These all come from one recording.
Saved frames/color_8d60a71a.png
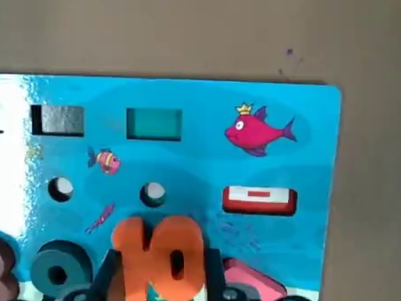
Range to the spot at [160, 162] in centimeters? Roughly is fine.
16 centimeters

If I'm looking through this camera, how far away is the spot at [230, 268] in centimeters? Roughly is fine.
16 centimeters

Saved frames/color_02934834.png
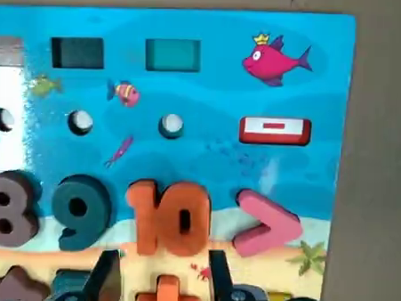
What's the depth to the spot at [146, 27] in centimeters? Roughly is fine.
15 centimeters

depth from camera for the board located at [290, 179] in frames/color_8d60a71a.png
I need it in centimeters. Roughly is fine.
16 centimeters

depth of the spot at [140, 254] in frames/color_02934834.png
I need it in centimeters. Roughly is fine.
18 centimeters

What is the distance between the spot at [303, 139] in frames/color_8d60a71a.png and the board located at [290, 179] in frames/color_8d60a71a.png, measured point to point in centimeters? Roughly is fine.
2 centimeters

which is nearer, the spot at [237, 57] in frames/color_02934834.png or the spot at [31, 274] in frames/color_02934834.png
The spot at [237, 57] in frames/color_02934834.png

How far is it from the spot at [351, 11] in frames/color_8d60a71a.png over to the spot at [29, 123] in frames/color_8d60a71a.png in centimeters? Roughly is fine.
15 centimeters

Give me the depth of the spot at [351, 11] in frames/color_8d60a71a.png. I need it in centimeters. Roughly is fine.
15 centimeters

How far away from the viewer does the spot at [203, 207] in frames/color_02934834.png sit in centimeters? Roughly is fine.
17 centimeters

